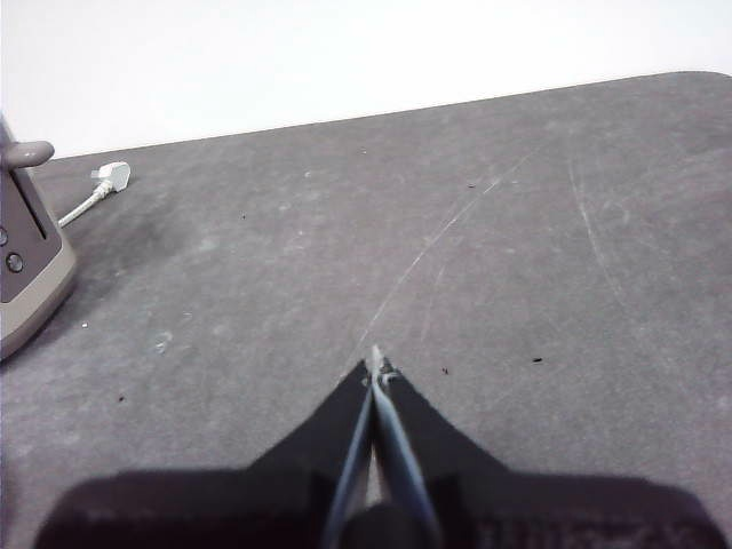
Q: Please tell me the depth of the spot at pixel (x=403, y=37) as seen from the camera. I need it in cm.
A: Its depth is about 70.9 centimetres.
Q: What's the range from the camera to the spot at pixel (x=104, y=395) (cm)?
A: 32.4 centimetres, roughly.
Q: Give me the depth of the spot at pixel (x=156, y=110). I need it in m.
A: About 0.758 metres from the camera.
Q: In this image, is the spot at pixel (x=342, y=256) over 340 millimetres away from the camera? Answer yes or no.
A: Yes
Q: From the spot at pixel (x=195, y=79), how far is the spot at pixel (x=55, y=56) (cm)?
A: They're about 19.0 centimetres apart.
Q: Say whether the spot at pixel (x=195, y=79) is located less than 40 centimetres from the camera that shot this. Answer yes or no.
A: No
